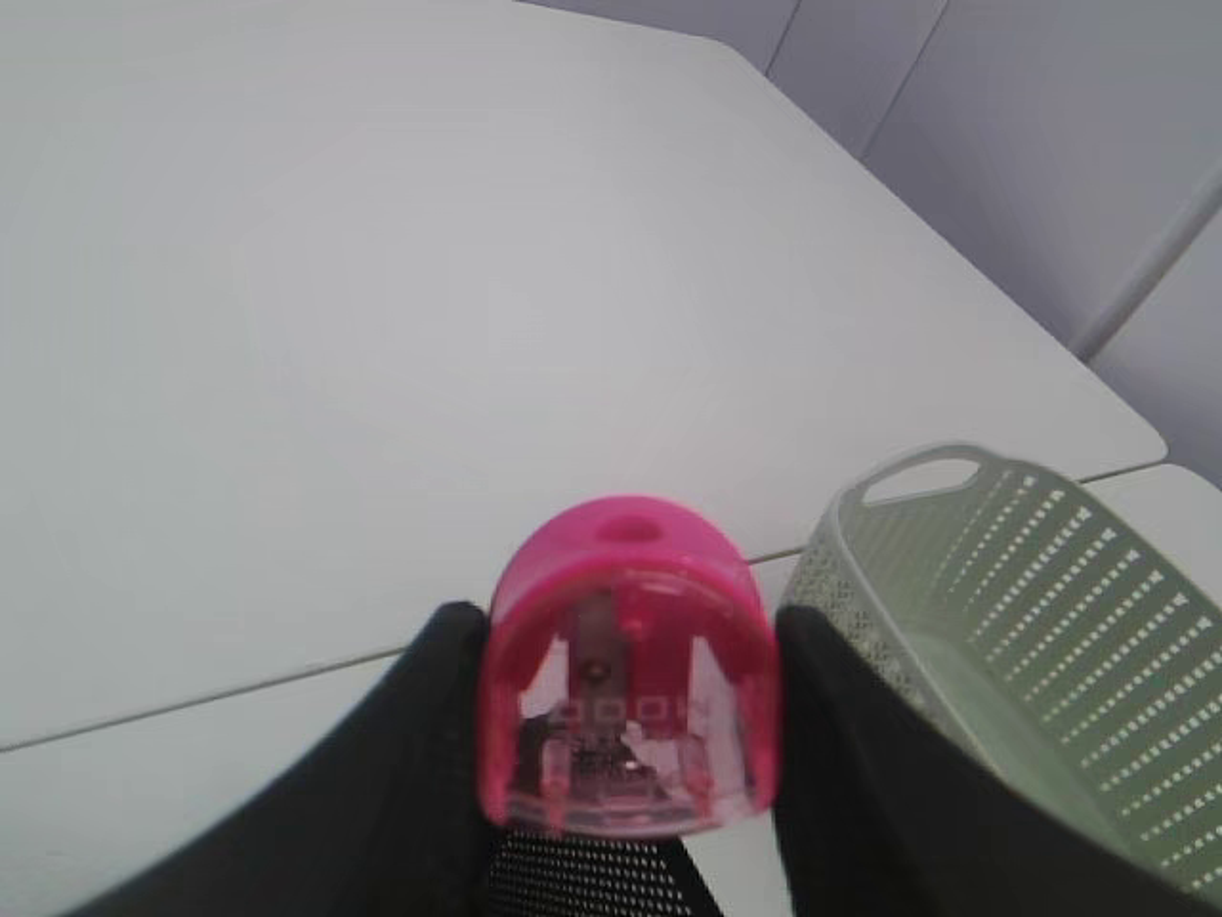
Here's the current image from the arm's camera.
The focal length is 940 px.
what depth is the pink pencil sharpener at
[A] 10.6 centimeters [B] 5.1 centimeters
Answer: [A] 10.6 centimeters
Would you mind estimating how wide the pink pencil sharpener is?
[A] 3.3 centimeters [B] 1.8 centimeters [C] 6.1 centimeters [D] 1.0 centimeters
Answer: [A] 3.3 centimeters
